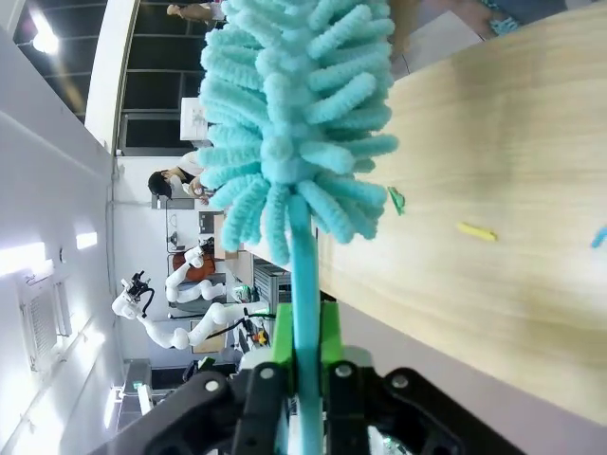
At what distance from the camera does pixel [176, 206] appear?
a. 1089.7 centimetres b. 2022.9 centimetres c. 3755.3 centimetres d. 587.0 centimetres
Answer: d
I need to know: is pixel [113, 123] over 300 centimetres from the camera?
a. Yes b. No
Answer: a
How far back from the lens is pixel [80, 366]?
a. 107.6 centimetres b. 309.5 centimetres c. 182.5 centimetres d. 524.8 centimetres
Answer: b
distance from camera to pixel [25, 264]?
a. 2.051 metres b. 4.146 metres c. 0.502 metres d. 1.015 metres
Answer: a
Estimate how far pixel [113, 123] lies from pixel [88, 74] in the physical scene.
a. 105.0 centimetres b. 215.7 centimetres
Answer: a
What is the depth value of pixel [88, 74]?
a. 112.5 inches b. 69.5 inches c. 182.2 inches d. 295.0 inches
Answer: c
